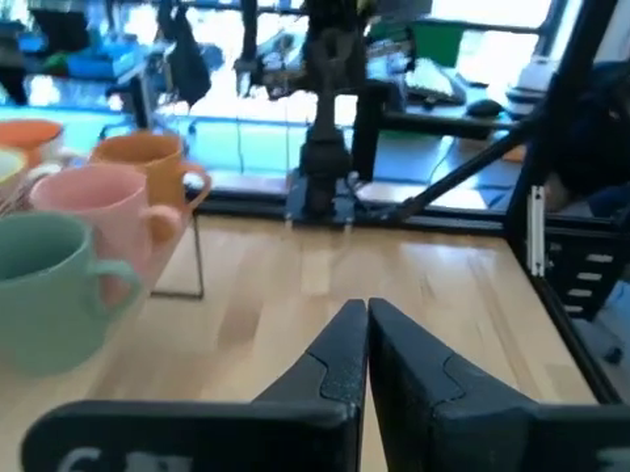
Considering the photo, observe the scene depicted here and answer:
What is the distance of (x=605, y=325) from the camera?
5.911 feet

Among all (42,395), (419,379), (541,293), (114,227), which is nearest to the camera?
(419,379)

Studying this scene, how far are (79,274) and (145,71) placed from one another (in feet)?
6.394

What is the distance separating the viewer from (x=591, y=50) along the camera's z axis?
0.591m

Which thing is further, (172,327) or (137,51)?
(137,51)

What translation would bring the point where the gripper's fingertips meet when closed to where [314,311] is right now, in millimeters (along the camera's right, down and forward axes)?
(-13, 86, 487)

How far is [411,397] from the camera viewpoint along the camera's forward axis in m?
0.067

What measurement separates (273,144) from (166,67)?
0.733 m

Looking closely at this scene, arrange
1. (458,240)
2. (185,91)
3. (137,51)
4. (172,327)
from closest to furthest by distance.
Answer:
1. (172,327)
2. (458,240)
3. (137,51)
4. (185,91)

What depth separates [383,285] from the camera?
2.138 feet

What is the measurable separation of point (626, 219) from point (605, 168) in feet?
2.346

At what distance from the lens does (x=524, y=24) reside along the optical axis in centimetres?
302.4

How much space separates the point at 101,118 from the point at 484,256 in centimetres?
221.6

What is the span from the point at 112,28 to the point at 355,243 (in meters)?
2.004

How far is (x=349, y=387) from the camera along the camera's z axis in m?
0.062

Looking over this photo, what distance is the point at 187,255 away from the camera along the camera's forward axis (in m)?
0.682

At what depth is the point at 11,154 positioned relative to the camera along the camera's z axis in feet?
1.254

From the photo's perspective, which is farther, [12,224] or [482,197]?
[482,197]

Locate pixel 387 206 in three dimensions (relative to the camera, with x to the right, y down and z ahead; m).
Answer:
(0.139, -0.056, 0.810)

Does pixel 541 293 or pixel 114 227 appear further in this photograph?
pixel 541 293

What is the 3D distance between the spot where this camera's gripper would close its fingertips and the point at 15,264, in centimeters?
31.4

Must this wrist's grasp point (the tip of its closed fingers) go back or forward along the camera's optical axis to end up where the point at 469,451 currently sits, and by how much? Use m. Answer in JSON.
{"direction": "back", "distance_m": 0.062}

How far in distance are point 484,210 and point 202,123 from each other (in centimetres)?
238.3

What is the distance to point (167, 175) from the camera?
0.419m

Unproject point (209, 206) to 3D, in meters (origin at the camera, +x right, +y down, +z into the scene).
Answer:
(-0.195, -0.054, 0.789)

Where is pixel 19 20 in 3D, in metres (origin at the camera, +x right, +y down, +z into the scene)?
(-1.262, -0.920, 1.828)

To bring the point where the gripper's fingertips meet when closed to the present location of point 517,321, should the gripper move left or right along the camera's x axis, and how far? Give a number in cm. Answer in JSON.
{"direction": "right", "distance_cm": 28.1}
